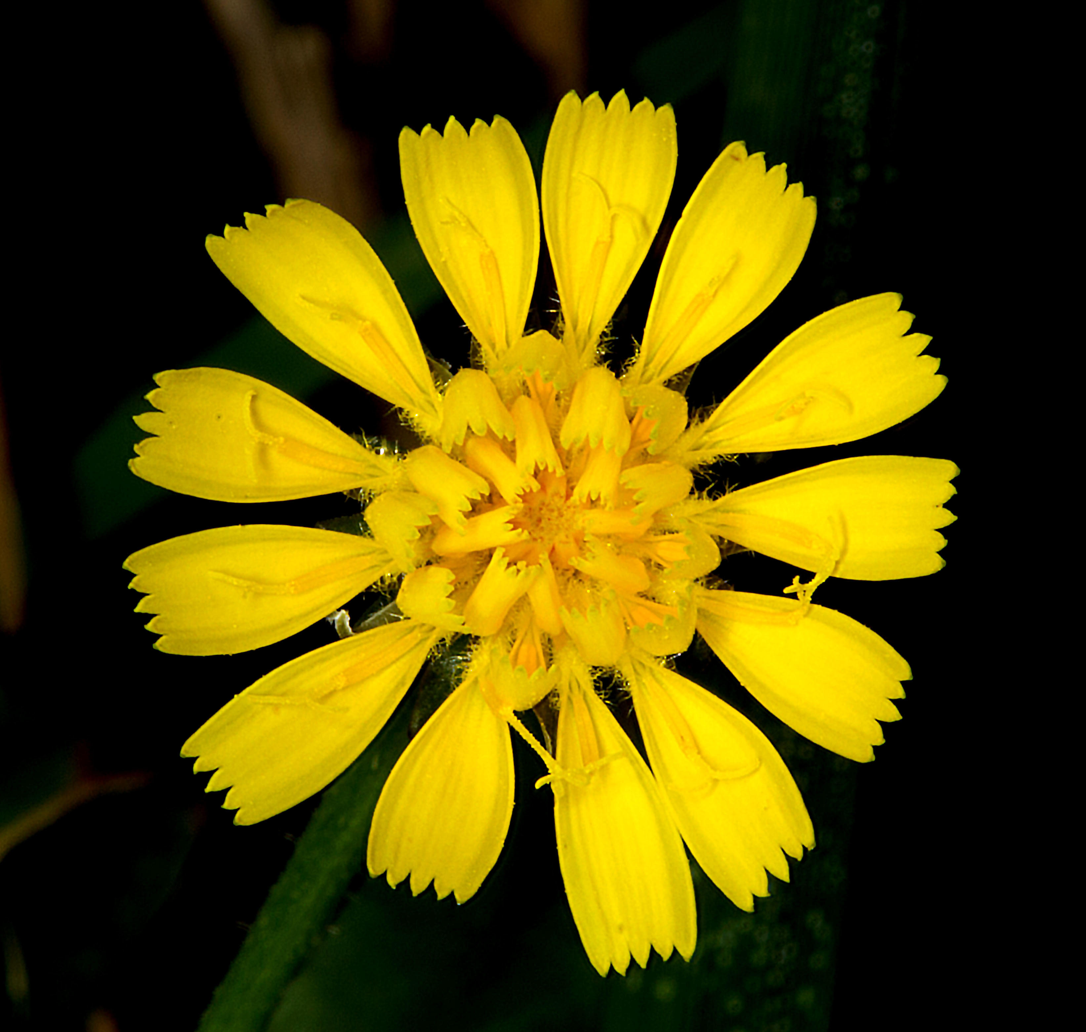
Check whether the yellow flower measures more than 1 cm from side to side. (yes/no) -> Yes
